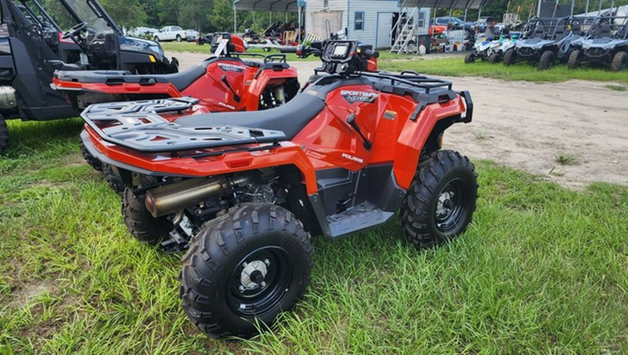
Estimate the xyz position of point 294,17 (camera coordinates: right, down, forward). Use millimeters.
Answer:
(-1863, -15005, 41469)

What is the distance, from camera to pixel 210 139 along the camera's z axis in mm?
2201

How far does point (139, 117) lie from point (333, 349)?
1710 millimetres

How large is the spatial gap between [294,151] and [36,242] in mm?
2392

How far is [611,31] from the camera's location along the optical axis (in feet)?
47.8

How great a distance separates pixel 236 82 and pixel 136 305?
399 centimetres

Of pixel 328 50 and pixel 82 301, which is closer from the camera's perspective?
pixel 82 301

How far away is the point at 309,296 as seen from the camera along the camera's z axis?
8.97 feet

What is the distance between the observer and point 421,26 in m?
29.5

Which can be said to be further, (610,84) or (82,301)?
(610,84)

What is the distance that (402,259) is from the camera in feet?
10.3

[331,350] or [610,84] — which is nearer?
[331,350]

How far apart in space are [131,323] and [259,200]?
1.02m

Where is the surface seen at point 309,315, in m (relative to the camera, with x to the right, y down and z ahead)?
(-0.03, 0.83, 2.66)

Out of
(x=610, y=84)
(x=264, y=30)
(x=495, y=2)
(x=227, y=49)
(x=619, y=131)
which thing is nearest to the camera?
(x=227, y=49)

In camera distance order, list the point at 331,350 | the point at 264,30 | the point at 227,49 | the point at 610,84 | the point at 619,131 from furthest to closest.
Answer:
the point at 264,30 > the point at 610,84 > the point at 619,131 > the point at 227,49 > the point at 331,350

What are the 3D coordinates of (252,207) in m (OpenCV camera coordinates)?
(-0.33, 0.16, 2.37)

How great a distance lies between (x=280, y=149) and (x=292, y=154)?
0.24ft

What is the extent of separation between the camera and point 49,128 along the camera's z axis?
706 cm

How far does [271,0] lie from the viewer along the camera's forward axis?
111 feet

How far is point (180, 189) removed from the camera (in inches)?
95.9

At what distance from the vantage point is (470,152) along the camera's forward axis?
621 cm

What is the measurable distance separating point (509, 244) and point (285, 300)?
183 centimetres
